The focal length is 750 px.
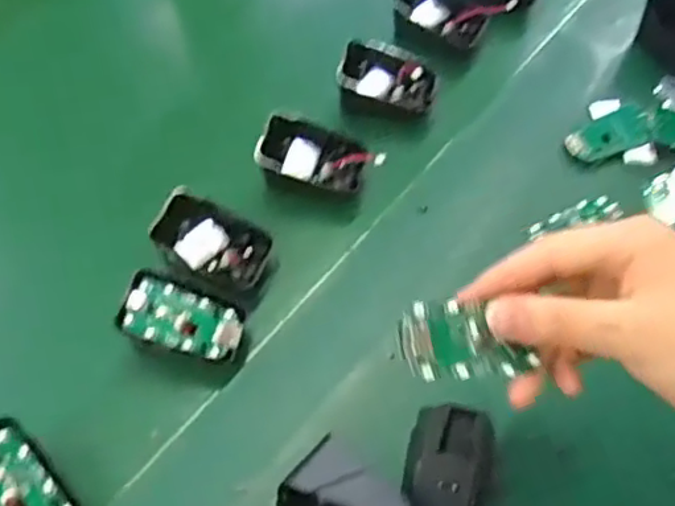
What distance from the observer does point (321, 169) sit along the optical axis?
49.0 cm

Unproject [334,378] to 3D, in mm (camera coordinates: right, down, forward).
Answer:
(-2, 76, 451)

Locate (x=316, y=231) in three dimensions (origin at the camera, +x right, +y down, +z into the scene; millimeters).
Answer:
(-14, -14, 499)

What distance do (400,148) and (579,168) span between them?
0.122 m

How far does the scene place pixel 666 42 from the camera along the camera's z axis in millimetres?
529

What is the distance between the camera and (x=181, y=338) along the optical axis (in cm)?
42.3

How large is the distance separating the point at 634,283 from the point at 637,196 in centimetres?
19.0

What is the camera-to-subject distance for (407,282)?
481mm

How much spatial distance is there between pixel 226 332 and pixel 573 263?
206 mm

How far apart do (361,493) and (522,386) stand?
3.96 inches

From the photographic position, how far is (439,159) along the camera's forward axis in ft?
1.662

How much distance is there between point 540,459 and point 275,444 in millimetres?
147

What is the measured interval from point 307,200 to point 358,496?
220mm

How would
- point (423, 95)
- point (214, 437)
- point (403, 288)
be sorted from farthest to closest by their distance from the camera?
point (423, 95) → point (403, 288) → point (214, 437)

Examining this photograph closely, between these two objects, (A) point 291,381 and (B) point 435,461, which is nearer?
(B) point 435,461

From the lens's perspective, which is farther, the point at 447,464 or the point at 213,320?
the point at 213,320

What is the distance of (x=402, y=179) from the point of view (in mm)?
511

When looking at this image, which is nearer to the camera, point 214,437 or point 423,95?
point 214,437

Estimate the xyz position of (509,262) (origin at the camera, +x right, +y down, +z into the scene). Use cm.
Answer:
(7.2, 0.4, 31.3)

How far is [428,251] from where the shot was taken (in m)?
0.485

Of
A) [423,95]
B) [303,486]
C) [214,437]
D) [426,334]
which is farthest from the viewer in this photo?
[423,95]

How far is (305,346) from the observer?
456 millimetres

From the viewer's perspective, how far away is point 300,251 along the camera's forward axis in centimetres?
49.0
